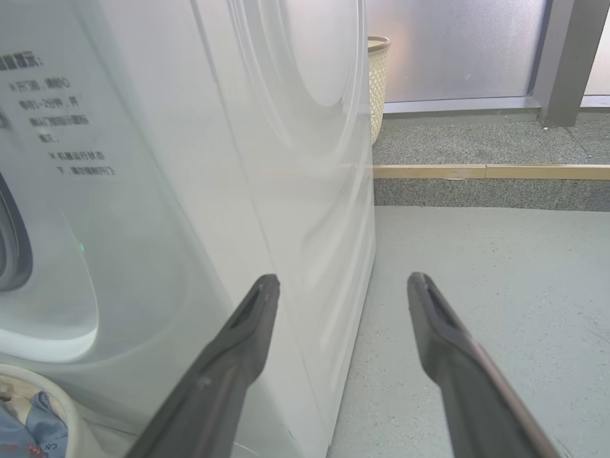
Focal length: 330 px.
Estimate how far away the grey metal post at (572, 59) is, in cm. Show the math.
Real span ≈ 13.0 cm
Opposite edges: (541, 51), (591, 65)
Span in pixels = √((591 - 541)² + (65 - 51)²) = 52 px
Distance from the camera = focal length × real span / span in pixels = 330 × 13.0 / 52 = 82.5 cm
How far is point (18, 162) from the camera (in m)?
0.165
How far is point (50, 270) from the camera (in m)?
0.230
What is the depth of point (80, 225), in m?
0.153
